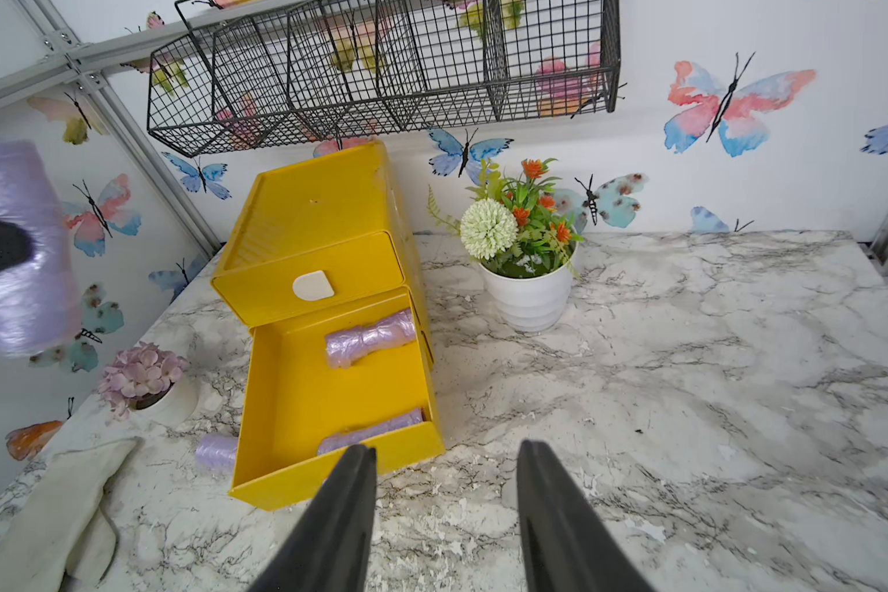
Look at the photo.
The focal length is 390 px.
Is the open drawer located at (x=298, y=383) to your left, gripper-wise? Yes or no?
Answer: yes
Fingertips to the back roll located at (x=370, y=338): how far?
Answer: about 13.9 inches
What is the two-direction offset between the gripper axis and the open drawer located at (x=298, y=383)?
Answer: 6.4 inches to the left; 9.7 inches down
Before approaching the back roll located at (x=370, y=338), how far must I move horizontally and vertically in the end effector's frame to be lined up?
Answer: 3.0 inches to the left; 7.6 inches down
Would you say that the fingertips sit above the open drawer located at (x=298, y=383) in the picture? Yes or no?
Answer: no
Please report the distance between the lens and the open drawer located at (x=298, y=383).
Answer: about 17.8 inches
